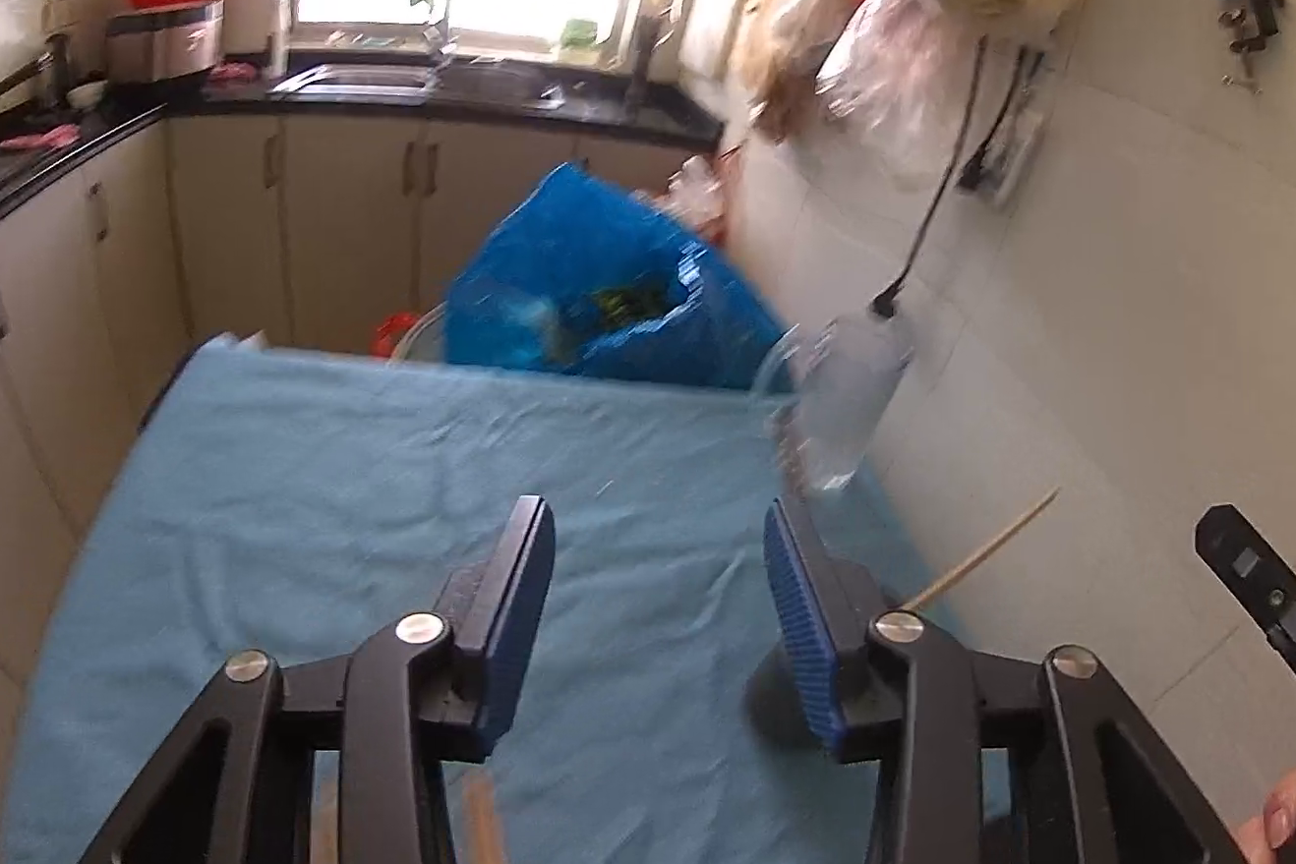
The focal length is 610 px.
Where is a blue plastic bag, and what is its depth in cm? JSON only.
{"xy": [521, 308], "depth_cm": 78.7}
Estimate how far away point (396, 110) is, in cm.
122.1
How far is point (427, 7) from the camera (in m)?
1.394
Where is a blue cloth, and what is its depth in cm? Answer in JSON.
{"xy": [292, 503], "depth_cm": 39.2}
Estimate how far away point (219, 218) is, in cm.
123.7
